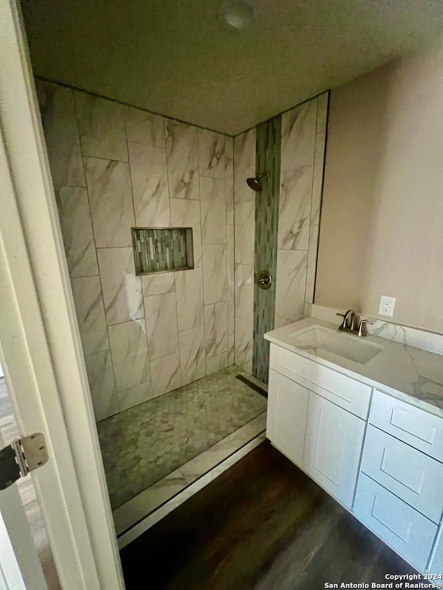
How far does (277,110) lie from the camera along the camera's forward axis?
1.77 meters

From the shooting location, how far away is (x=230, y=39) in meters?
1.13

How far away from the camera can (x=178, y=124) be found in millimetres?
1904

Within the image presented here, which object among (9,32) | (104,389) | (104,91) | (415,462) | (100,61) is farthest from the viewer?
(104,389)

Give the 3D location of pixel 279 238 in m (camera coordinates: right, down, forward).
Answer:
(0.48, -0.47, 2.00)

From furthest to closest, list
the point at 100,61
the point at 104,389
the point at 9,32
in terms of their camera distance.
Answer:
the point at 104,389 → the point at 100,61 → the point at 9,32

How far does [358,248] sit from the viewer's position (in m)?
1.54

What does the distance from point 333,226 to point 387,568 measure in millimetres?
1796

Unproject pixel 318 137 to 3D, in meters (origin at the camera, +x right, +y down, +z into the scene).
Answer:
(0.65, -1.06, 1.63)

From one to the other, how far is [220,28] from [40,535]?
1.84m

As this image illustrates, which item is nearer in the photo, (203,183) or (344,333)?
(344,333)

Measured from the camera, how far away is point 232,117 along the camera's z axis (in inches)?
73.2

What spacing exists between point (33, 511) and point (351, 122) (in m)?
2.22

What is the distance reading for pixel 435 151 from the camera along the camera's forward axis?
1194 mm

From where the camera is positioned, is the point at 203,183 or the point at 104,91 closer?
the point at 104,91

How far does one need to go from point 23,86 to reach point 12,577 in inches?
37.1

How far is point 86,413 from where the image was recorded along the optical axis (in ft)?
1.91

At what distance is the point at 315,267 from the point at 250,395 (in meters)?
1.29

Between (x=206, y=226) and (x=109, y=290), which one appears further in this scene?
(x=206, y=226)

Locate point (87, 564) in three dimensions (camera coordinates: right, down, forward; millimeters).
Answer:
(-347, 700, 628)

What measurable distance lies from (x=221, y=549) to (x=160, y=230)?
2.06 metres

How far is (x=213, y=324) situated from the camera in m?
2.48

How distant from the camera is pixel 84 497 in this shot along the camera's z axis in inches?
23.6
